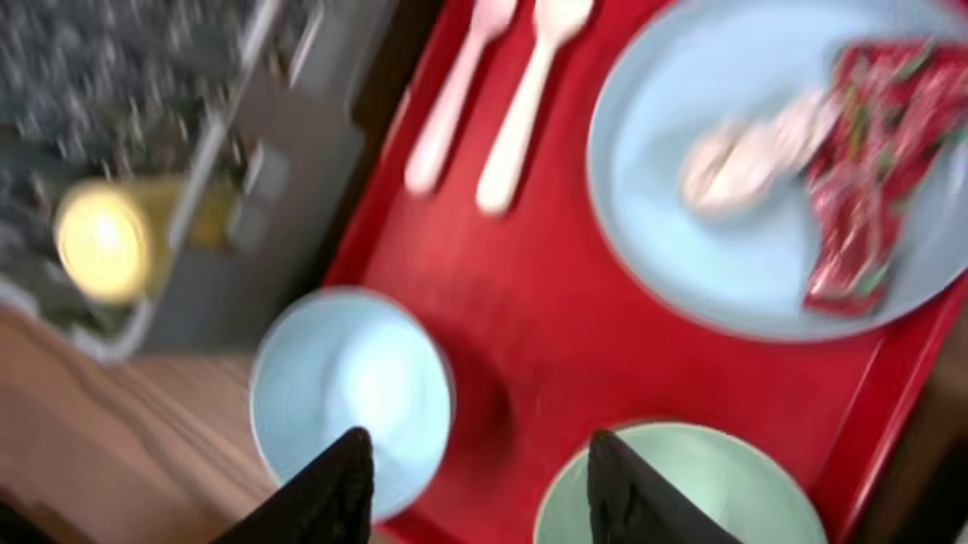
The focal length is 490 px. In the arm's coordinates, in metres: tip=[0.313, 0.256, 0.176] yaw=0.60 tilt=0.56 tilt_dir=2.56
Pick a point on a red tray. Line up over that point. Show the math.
Red tray: pixel (580, 360)
Where the gripper would land: (558, 362)
Error right in the image ≈ 0.012 m
Error up in the image ≈ 0.002 m
Image right, in the arm's axes = (cos(yaw), sin(yaw)) = (cos(0.60), sin(0.60)) = (0.825, 0.565)
Image up, in the arm's axes = (-sin(yaw), cos(yaw)) = (-0.565, 0.825)
Move = error right × image right + error up × image up = 0.012 × (0.825, 0.565) + 0.002 × (-0.565, 0.825) = (0.009, 0.008) m
Target = tip + move = (0.313, 0.256) + (0.009, 0.008) = (0.322, 0.264) m
Distance to move = √(0.009² + 0.008²) = 0.012 m
Lined up already (within 0.02 m)? 0.012 < 0.02, so yes
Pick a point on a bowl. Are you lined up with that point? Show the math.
Bowl: pixel (351, 370)
Where the gripper would land: (558, 362)
Error right in the image ≈ -0.127 m
Error up in the image ≈ -0.009 m
Image right, in the arm's axes = (cos(yaw), sin(yaw)) = (cos(0.60), sin(0.60)) = (0.825, 0.565)
Image up, in the arm's axes = (-sin(yaw), cos(yaw)) = (-0.565, 0.825)
Move = error right × image right + error up × image up = -0.127 × (0.825, 0.565) + (-0.009) × (-0.565, 0.825) = (-0.100, -0.079) m
Target = tip + move = (0.313, 0.256) + (-0.100, -0.079) = (0.213, 0.177) m
Distance to move = √((-0.100)² + (-0.079)²) = 0.127 m
Lined up (within 0.02 m)? 0.127 ≥ 0.02, so no
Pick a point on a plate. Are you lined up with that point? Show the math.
Plate: pixel (728, 55)
Where the gripper would land: (558, 362)
Error right in the image ≈ 0.093 m
Error up in the image ≈ 0.166 m
Image right, in the arm's axes = (cos(yaw), sin(yaw)) = (cos(0.60), sin(0.60)) = (0.825, 0.565)
Image up, in the arm's axes = (-sin(yaw), cos(yaw)) = (-0.565, 0.825)
Move = error right × image right + error up × image up = 0.093 × (0.825, 0.565) + 0.166 × (-0.565, 0.825) = (-0.017, 0.189) m
Target = tip + move = (0.313, 0.256) + (-0.017, 0.189) = (0.296, 0.445) m
Distance to move = √((-0.017)² + 0.189²) = 0.190 m
Lined up (within 0.02 m)? 0.190 ≥ 0.02, so no
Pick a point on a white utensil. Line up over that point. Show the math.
White utensil: pixel (508, 160)
Where the gripper would land: (558, 362)
Error right in the image ≈ -0.027 m
Error up in the image ≈ 0.116 m
Image right, in the arm's axes = (cos(yaw), sin(yaw)) = (cos(0.60), sin(0.60)) = (0.825, 0.565)
Image up, in the arm's axes = (-sin(yaw), cos(yaw)) = (-0.565, 0.825)
Move = error right × image right + error up × image up = -0.027 × (0.825, 0.565) + 0.116 × (-0.565, 0.825) = (-0.088, 0.080) m
Target = tip + move = (0.313, 0.256) + (-0.088, 0.080) = (0.225, 0.336) m
Distance to move = √((-0.088)² + 0.080²) = 0.119 m
Lined up already (within 0.02 m)? 0.119 ≥ 0.02, so no
